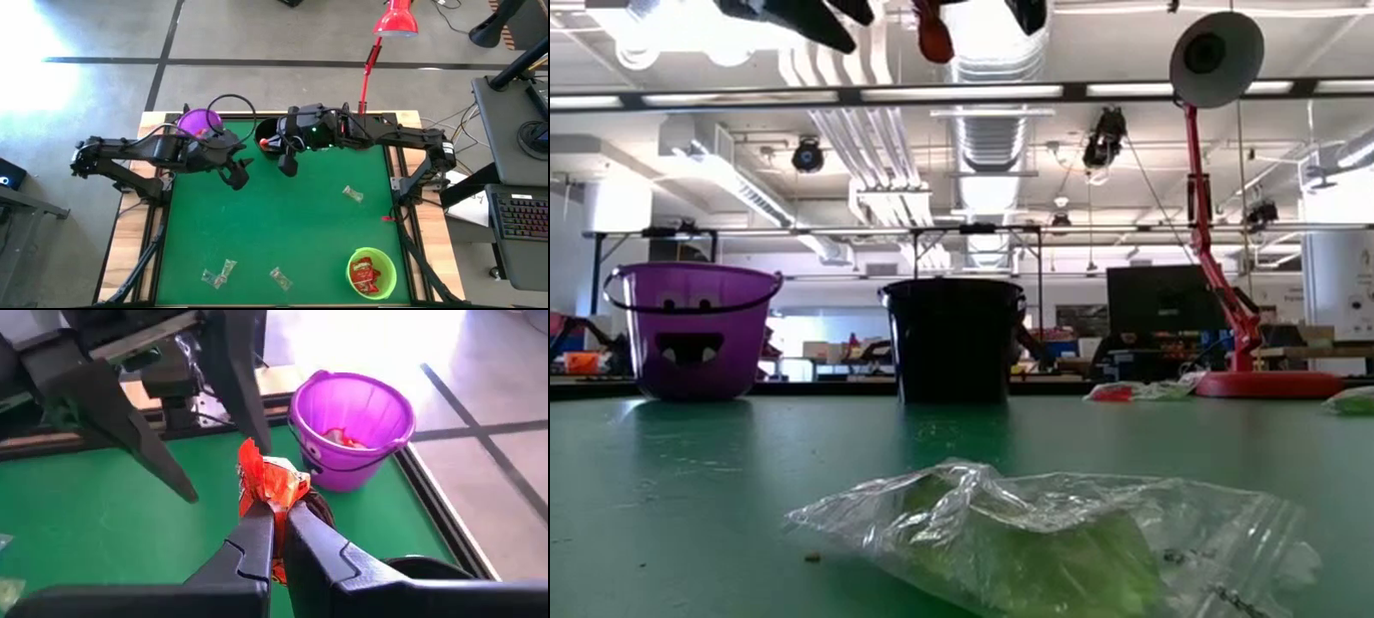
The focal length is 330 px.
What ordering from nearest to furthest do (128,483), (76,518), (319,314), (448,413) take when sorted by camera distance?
1. (76,518)
2. (128,483)
3. (448,413)
4. (319,314)

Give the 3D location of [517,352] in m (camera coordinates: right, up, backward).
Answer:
(1.776, 0.823, -2.496)

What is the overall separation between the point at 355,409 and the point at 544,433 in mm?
1944

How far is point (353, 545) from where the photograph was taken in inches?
2.95

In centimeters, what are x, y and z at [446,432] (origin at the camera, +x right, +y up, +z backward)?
(94.7, 17.6, -187.1)

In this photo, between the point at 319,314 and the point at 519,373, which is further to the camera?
the point at 319,314

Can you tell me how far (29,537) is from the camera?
44.4cm

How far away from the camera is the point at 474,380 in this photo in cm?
222.7

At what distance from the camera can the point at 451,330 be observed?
2668mm

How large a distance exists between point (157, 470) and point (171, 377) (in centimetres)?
37.2

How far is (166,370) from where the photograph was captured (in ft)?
1.55

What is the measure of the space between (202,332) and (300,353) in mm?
2304

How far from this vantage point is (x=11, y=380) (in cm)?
11.8

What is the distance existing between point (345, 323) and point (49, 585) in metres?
2.75

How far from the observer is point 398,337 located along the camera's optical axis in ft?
8.40

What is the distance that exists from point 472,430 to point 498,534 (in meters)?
0.67

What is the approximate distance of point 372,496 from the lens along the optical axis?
52.8 cm

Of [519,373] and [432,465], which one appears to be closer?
[432,465]

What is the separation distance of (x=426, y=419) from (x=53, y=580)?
1952 millimetres

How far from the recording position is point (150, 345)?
0.527ft

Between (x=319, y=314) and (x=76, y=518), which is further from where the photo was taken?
(x=319, y=314)

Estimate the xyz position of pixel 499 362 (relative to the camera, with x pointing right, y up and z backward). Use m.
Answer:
(1.590, 0.721, -2.396)

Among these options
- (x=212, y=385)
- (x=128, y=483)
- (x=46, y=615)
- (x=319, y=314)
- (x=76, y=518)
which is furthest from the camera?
(x=319, y=314)
